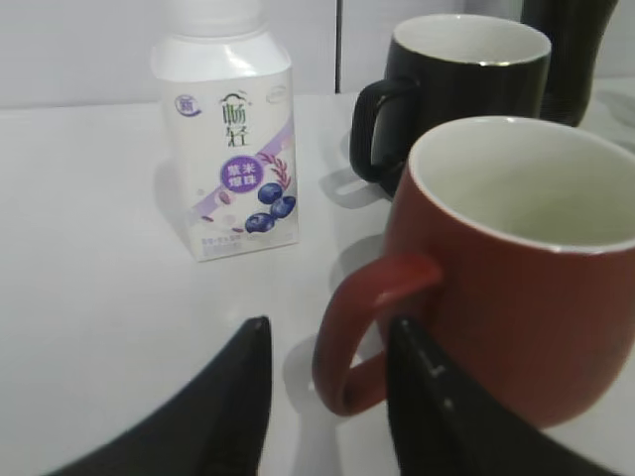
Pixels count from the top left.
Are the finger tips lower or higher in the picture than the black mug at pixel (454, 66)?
Lower.
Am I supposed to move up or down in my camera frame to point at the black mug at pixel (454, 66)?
Up.
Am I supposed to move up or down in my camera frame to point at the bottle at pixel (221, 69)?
Up.
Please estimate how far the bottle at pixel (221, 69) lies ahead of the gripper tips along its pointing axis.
0.102 metres.
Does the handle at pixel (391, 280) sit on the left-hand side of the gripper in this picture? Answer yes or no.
No.
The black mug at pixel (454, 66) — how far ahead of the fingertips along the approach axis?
0.141 metres.
